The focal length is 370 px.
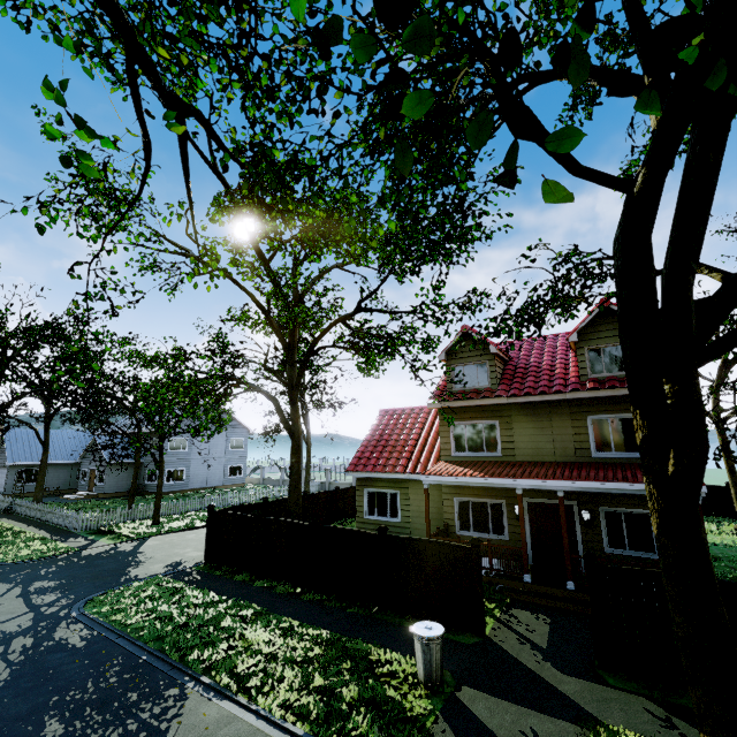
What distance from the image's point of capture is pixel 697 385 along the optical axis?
165 inches

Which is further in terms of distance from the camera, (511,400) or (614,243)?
(511,400)

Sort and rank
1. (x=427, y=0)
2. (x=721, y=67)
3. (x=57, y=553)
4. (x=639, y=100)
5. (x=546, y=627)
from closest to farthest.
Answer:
(x=639, y=100) → (x=721, y=67) → (x=427, y=0) → (x=546, y=627) → (x=57, y=553)

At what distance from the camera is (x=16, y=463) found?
35.3 meters

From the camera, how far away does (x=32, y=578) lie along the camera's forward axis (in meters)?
13.9

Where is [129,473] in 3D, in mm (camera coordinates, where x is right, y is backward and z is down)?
(-23607, -36406, 10410)

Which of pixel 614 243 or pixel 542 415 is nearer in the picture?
pixel 614 243

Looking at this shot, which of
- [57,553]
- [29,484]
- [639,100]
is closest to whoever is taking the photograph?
[639,100]

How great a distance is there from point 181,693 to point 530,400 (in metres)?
12.6

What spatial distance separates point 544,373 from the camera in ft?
46.9

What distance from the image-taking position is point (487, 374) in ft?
49.2

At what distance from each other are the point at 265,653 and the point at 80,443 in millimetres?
44258

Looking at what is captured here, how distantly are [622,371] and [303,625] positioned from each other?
1267 centimetres

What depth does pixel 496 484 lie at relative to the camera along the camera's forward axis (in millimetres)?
12250

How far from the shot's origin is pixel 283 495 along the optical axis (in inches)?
1390

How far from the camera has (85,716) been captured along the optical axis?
22.1 feet

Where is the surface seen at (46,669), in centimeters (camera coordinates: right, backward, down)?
(-714, -818, 668)

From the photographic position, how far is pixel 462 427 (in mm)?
15258

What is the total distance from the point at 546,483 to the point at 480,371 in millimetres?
5195

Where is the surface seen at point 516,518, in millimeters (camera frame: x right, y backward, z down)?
(5437, -13539, 5521)

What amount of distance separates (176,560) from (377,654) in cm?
1156

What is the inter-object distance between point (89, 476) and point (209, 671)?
37.9m

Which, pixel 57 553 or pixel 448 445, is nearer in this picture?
pixel 448 445
